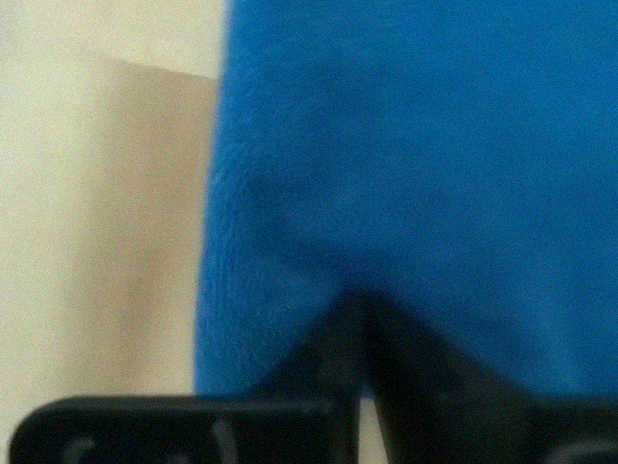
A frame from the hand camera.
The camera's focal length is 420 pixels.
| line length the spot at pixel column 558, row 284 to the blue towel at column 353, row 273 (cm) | 5.3 |
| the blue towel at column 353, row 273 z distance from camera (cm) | 10.3 |
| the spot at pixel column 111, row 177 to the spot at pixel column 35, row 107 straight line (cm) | 2.1 |
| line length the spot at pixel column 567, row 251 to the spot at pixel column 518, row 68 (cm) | 4.8 |
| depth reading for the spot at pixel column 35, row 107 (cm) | 9.3 |
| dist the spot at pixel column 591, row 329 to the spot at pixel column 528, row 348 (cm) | 1.9 |
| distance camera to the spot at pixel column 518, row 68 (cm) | 10.1 |
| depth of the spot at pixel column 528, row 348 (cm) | 10.4 |
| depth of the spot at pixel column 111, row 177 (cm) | 9.6 |
